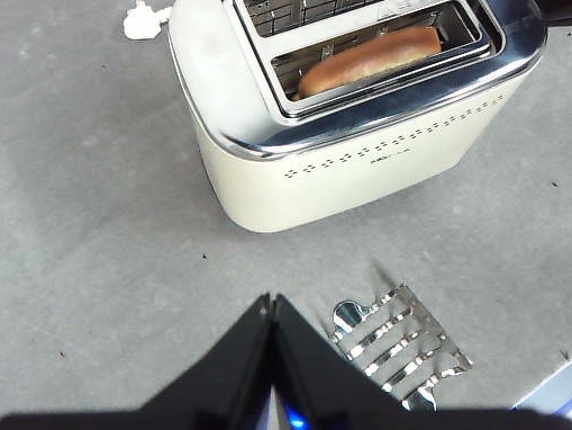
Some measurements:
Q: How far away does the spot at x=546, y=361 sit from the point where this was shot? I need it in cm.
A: It's 45.7 centimeters away.
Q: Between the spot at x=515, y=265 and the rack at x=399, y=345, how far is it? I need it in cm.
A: Somewhere around 13.5 centimeters.
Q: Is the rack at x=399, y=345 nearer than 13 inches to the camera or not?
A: no
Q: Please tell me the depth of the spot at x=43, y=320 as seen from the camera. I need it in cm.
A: Close to 45.5 centimeters.
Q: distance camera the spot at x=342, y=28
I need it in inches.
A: The depth is 13.7 inches.
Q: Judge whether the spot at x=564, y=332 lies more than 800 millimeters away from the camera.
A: no
